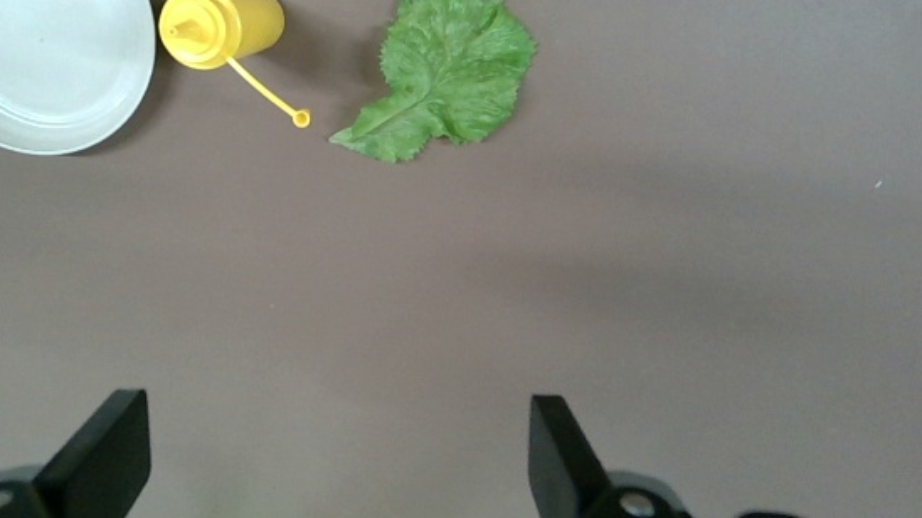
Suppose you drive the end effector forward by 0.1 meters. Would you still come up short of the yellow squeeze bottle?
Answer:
yes
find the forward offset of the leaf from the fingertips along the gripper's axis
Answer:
about 0.347 meters
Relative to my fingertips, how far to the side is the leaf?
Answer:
right: 0.067 meters
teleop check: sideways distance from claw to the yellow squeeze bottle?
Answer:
left: 0.086 meters
